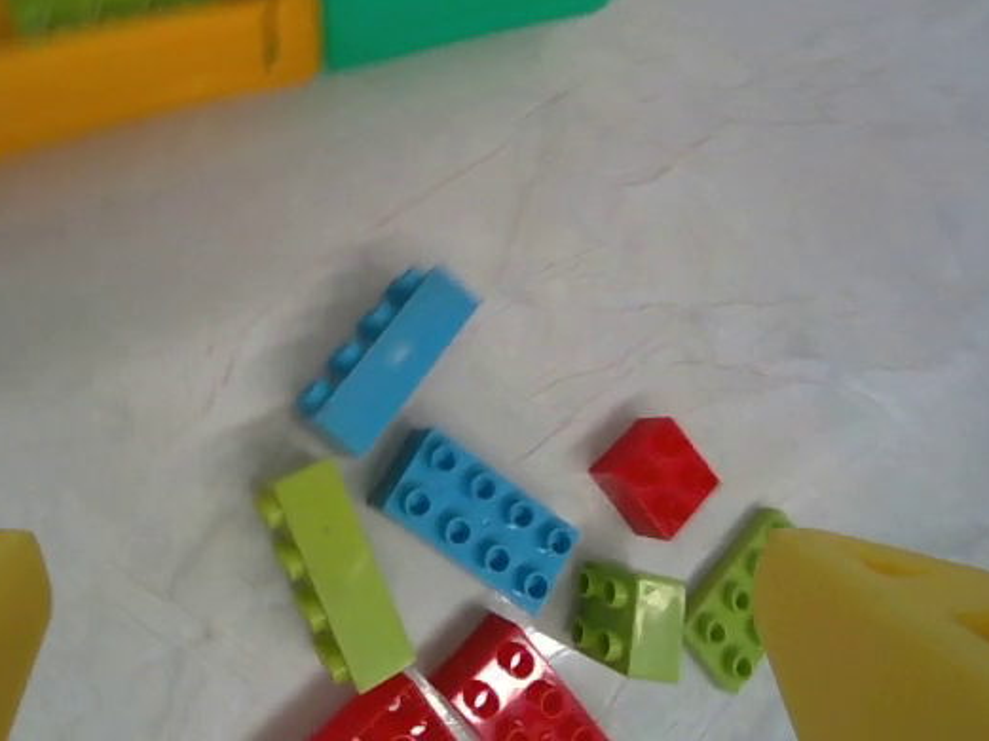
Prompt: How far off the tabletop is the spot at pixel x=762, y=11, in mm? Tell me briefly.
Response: Its height is 0 mm.

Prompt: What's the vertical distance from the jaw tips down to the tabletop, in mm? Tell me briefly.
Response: The tips are 157 mm up.

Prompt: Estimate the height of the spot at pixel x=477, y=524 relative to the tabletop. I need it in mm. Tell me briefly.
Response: It's 19 mm up.

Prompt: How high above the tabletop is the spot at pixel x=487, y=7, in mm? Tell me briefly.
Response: Its height is 37 mm.

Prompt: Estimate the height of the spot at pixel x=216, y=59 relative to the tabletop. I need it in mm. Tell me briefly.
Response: It's 38 mm up.

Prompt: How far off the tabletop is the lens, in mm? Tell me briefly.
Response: The camera is at 250 mm.

